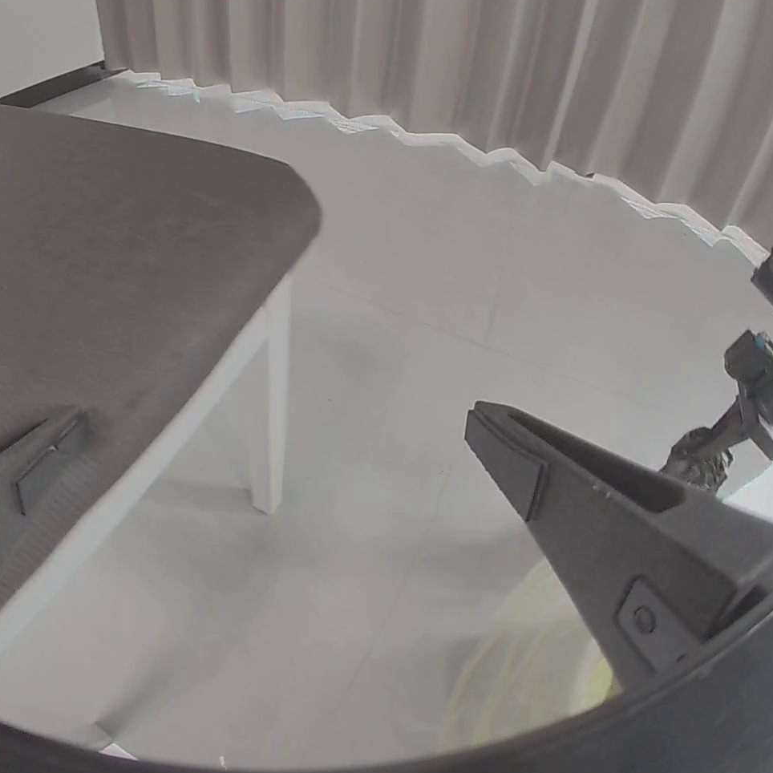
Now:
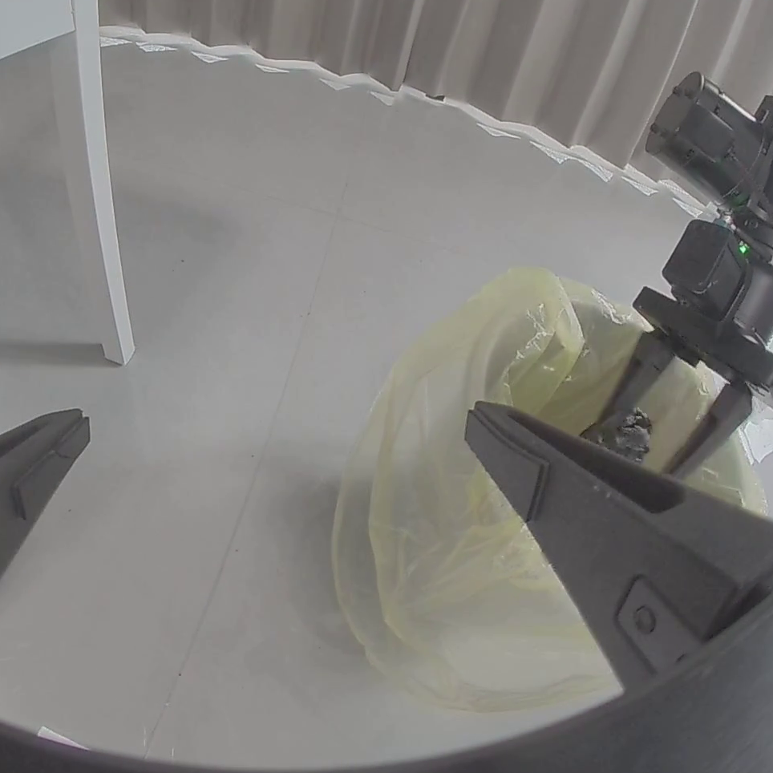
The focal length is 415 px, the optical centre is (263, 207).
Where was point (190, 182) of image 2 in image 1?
[337, 299]
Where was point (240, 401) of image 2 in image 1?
[377, 555]
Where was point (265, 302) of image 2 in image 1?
[409, 451]
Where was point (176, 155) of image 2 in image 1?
[321, 264]
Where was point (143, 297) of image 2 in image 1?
[291, 439]
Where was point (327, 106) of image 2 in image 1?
[473, 192]
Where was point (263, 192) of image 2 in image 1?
[410, 313]
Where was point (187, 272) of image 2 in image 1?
[334, 412]
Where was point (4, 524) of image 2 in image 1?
on the gripper
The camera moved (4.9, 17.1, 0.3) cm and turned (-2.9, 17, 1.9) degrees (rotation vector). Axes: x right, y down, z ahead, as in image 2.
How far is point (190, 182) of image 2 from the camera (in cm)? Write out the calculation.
Same point in image 1: (337, 299)
Lens distortion: small
Corrected for the turn = (337, 299) rotated by (2.9, -17, -1.9) degrees = (215, 276)
Disparity in y = 276 − 182 = 94 px
Pixels from centre = 276 − 207 = 69 px
Depth = (focal length × move down − pixels from centre × move ahead) / disparity = (415 × 17.1 − 69 × 0.3) / 94 = (7096.5 − 20.7) / 94 = 7075.8 / 94 = 75.3 cm
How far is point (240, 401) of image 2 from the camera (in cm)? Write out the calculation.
Same point in image 1: (377, 555)
Lens distortion: too large to triangulate
Estimated depth ≈ 42.2 cm
